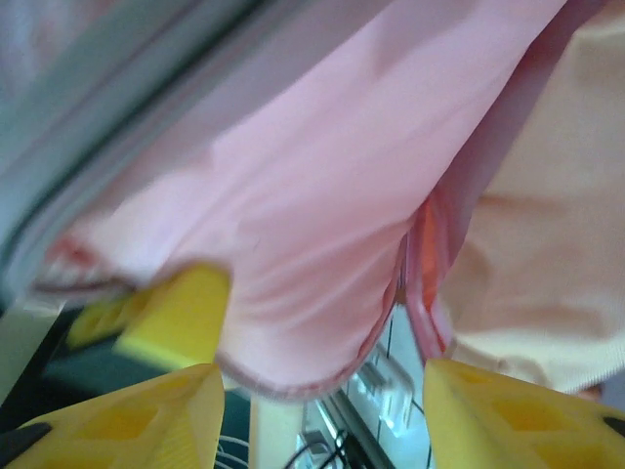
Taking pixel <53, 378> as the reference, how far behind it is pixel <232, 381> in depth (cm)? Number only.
3.8
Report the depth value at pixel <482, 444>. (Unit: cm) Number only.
6.1
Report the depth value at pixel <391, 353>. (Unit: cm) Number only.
46.5
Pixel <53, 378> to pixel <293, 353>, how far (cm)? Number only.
9.8
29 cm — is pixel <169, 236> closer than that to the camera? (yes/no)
Yes
